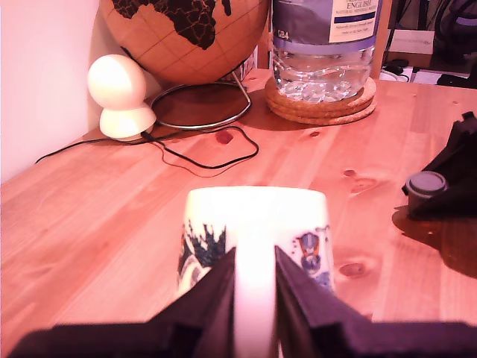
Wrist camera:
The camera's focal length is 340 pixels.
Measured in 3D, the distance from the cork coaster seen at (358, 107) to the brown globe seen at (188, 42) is 27.7 cm.
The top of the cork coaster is 3.2 cm above the work surface.
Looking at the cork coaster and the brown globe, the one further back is the cork coaster.
